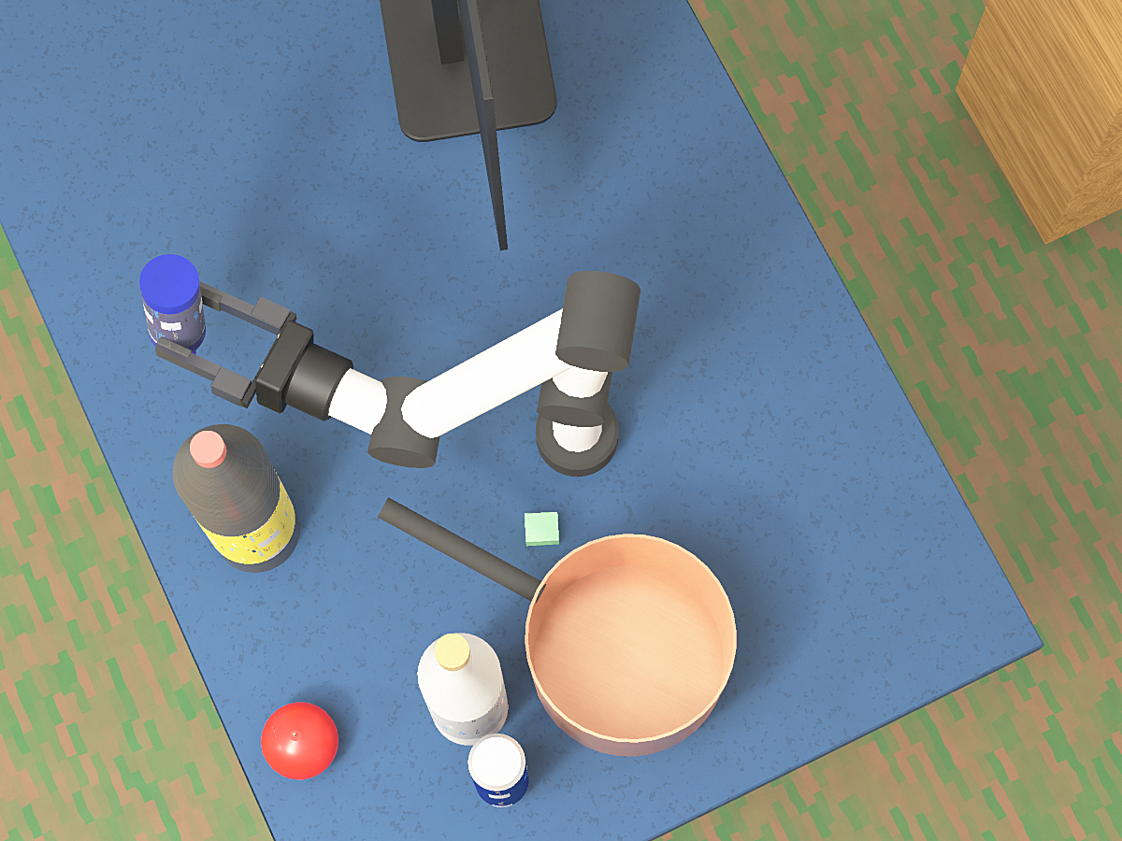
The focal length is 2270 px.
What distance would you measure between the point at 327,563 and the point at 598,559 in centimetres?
27.7

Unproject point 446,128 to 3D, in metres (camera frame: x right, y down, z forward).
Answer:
(-0.121, -0.310, 2.404)

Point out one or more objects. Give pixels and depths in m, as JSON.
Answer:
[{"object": "block", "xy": [541, 529], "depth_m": 2.272}]

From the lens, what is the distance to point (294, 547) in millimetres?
2284

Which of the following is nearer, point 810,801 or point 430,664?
point 430,664

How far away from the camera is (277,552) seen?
223.9cm

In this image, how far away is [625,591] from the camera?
2.27 metres

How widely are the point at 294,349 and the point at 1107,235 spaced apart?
1666 mm

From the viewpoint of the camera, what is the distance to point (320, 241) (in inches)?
93.72

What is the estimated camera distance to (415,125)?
2.41 meters

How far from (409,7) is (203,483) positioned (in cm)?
67.1

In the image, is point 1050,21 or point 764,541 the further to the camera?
point 1050,21

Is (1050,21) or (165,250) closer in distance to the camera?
(165,250)

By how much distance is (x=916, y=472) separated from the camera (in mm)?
2302

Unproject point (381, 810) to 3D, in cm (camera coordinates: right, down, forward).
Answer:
(-17.6, 38.1, 221.2)

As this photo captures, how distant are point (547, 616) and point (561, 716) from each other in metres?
0.16

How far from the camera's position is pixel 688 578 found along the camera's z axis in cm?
223.9

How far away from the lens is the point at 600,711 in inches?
87.90
